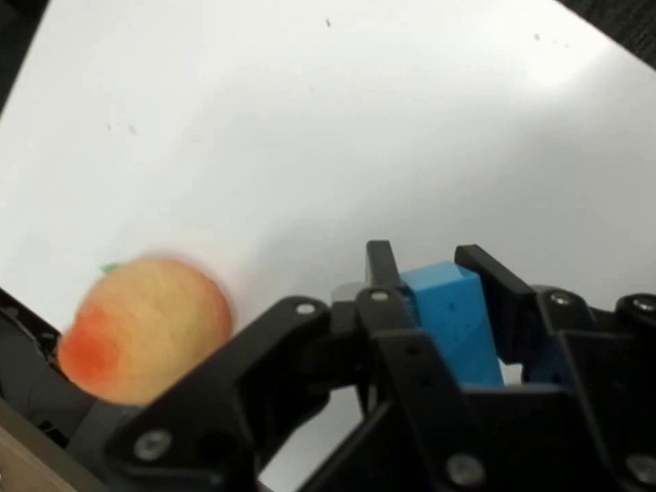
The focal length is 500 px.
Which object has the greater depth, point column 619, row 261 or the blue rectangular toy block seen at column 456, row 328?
point column 619, row 261
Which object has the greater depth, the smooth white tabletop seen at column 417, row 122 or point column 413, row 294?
the smooth white tabletop seen at column 417, row 122
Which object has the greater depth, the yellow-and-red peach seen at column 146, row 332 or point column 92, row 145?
point column 92, row 145
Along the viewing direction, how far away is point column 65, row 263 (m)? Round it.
0.30 m
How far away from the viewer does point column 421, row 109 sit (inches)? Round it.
9 in
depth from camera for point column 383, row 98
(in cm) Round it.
24 cm
